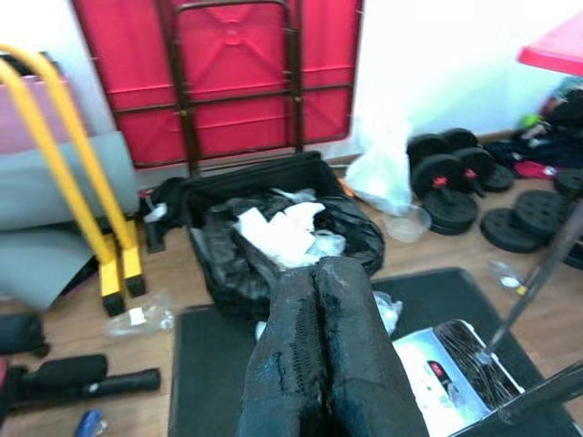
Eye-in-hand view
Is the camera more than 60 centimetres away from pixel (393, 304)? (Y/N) Y
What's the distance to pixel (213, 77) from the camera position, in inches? Estimated at 43.8 inches.
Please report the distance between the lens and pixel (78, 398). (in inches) About 35.0 inches.
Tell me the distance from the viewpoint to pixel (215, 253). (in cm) Looks like 91.3 centimetres.
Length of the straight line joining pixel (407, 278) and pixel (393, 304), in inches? The distance is about 6.5 inches.
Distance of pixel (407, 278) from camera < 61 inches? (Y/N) Y
